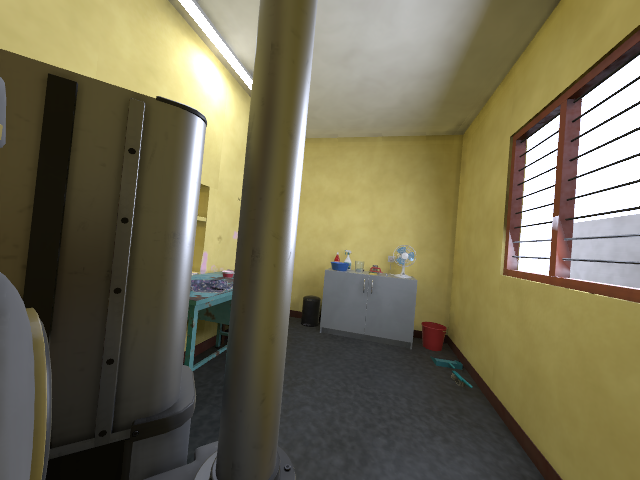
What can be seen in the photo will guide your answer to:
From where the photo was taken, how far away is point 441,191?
318.5 centimetres

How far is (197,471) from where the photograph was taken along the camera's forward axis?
22.6cm

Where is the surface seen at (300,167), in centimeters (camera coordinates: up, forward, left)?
(6.4, 21.5, 1.7)

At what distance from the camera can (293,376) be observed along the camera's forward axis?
6.606ft

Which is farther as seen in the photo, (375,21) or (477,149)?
(477,149)

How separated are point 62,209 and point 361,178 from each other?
136.09 inches

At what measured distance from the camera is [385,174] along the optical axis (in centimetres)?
336.6

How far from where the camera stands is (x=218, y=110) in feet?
7.358

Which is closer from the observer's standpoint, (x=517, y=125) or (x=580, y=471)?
(x=580, y=471)

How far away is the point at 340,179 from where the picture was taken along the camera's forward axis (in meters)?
3.516

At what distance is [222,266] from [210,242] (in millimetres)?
324

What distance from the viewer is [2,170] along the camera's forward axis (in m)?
0.174

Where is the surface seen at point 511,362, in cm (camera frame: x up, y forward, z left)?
(-83.6, 165.0, -130.6)

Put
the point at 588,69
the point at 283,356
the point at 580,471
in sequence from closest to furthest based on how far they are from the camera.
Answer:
the point at 283,356, the point at 580,471, the point at 588,69

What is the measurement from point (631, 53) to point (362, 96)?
1882 millimetres

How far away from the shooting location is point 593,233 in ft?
9.589

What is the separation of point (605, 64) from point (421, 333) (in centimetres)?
288.9

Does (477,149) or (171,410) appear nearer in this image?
(171,410)

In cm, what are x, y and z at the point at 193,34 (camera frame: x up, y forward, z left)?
(161.3, 189.9, 99.3)

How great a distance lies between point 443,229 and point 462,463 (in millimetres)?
2439

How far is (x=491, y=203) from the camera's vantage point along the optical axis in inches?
84.99

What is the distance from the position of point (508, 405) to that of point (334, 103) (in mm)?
3070

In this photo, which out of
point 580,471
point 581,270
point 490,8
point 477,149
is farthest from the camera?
point 581,270
